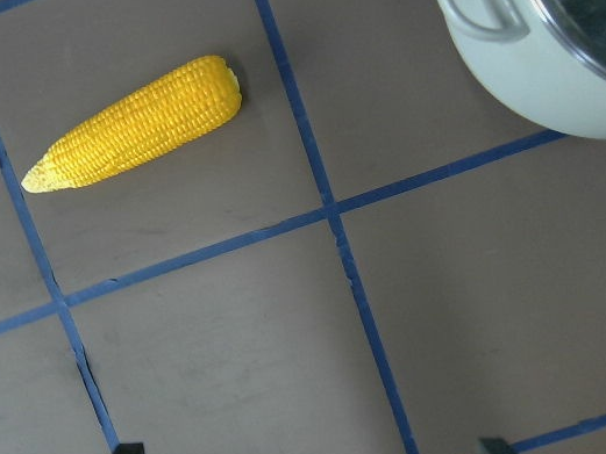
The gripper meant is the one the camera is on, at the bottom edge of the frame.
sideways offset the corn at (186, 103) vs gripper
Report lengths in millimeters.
68 mm to the left
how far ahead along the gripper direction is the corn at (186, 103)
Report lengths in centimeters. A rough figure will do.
24 cm
